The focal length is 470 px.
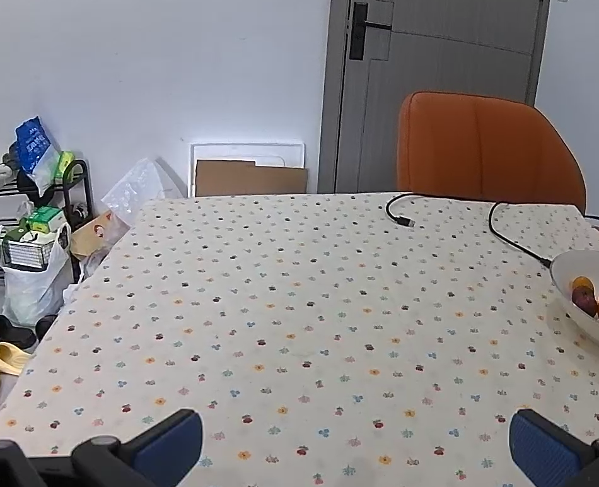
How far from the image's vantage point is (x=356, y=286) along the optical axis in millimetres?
470

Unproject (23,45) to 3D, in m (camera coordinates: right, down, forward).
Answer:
(-1.214, -0.889, 1.656)

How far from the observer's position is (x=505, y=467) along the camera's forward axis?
0.26 metres

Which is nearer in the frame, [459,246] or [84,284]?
[84,284]

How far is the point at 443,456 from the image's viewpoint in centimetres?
27.1

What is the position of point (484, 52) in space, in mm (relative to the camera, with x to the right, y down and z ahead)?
(731, -813, 1721)

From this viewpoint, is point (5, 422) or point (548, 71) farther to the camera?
point (548, 71)

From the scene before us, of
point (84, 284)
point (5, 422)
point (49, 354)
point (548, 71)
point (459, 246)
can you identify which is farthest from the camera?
point (548, 71)

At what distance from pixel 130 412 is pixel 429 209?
51.6 centimetres

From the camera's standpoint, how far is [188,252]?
1.746 feet

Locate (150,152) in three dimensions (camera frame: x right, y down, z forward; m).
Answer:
(-0.631, -0.389, 1.894)

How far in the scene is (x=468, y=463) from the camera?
0.26 metres

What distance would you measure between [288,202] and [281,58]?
1266 millimetres

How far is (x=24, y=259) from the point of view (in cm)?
159.6

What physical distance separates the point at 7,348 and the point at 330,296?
5.091 ft

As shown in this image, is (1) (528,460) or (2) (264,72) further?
(2) (264,72)

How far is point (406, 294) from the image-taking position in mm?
458

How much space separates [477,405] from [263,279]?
0.823ft

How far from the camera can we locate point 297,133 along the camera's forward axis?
6.200 feet

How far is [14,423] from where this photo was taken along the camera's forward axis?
0.929 feet

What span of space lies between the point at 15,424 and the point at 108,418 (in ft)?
0.26

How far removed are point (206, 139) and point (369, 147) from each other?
66.7 cm

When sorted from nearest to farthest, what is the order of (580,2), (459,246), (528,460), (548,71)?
(528,460), (459,246), (580,2), (548,71)
